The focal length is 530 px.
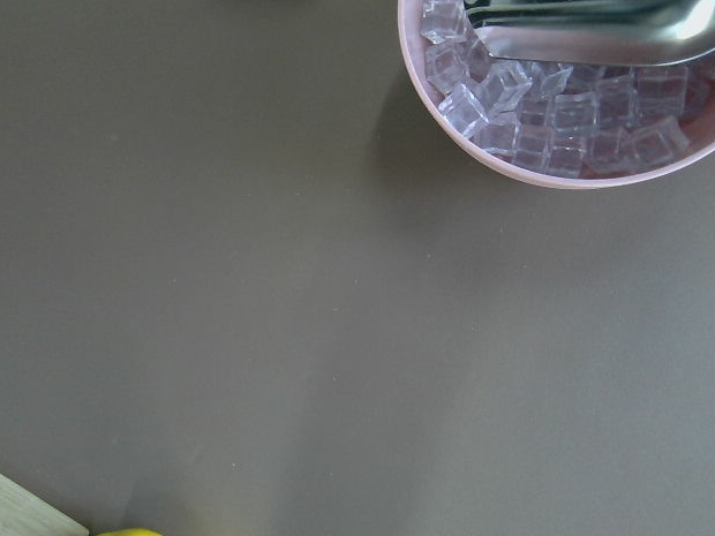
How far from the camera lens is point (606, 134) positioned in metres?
0.305

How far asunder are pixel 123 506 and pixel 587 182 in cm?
38.2

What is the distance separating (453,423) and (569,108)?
0.212m

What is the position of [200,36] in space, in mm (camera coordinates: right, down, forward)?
(-124, -182, 420)

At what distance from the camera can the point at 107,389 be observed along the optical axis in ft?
1.325

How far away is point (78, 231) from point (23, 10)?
0.202 metres

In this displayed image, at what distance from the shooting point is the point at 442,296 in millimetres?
367

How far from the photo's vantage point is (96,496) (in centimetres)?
39.7

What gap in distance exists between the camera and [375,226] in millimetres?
380

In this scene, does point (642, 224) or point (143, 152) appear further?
point (143, 152)

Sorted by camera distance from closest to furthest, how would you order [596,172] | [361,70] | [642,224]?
[596,172], [642,224], [361,70]

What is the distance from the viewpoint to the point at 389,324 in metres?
0.372

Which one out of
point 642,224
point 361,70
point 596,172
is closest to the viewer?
point 596,172

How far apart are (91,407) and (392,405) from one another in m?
0.229

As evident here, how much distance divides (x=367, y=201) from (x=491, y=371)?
14.6 cm

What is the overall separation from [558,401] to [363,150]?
21.8 centimetres

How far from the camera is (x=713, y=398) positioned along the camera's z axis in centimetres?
33.2

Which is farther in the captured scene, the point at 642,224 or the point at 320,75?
the point at 320,75

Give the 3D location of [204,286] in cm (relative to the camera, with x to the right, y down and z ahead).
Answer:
(-11.4, 1.4, 39.8)

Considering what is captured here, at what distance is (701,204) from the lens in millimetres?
344

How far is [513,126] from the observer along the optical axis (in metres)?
0.316

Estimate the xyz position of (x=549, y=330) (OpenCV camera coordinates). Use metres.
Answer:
(0.127, 0.041, 0.353)

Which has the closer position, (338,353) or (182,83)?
(338,353)
